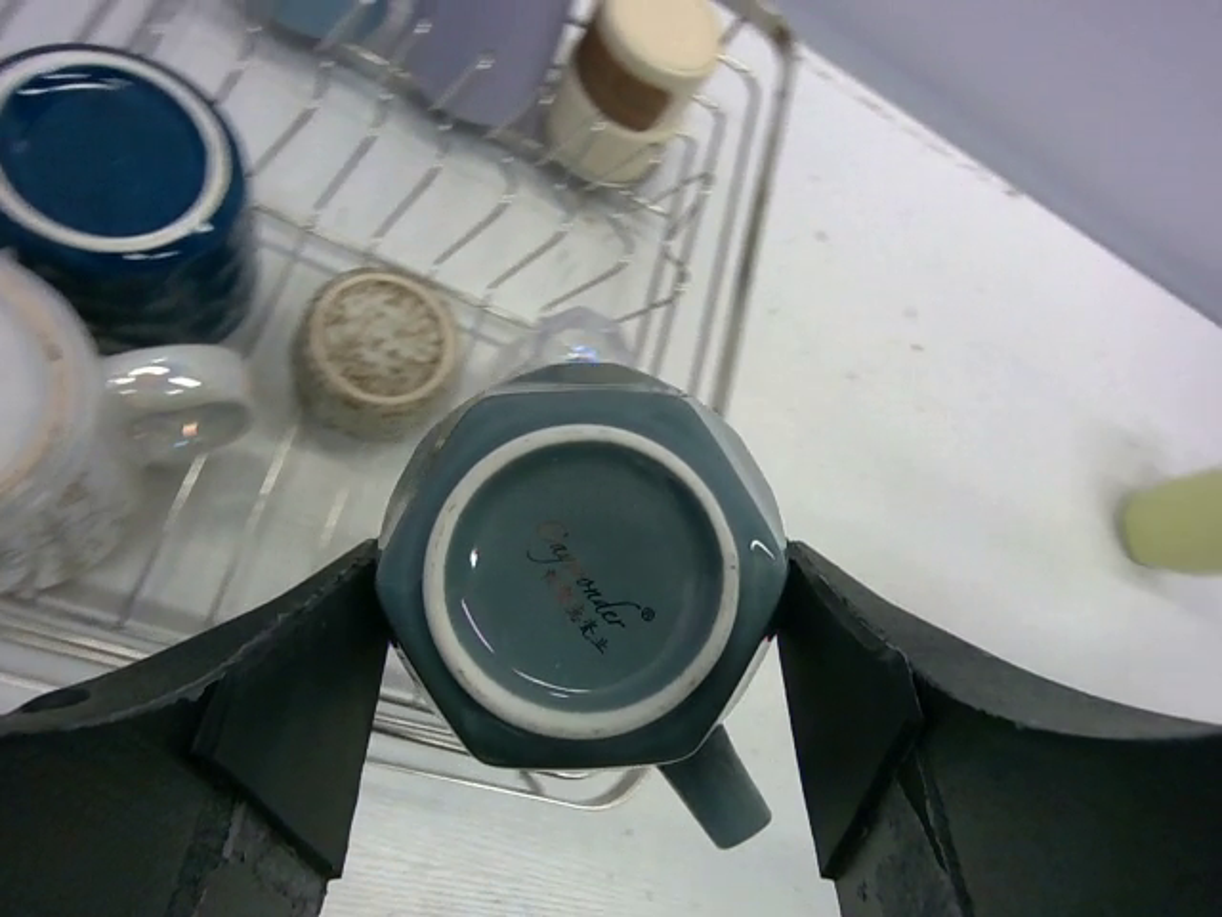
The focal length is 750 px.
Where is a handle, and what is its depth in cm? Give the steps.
Position in the image: (711, 782)
Endpoints: (691, 812), (748, 772)
Size in pixels = sqrt((748 - 691)**2 + (812 - 772)**2) = 70 px
Real size ~ 1.4 cm
Distance from the camera = focal length * real size / size in pixels = 750 * 1.4 / 70 = 15.0 cm
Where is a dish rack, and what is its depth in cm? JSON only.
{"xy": [367, 176], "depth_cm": 39.5}
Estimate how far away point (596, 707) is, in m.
0.11
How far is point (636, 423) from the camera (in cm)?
11.2
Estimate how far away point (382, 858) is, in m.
0.32
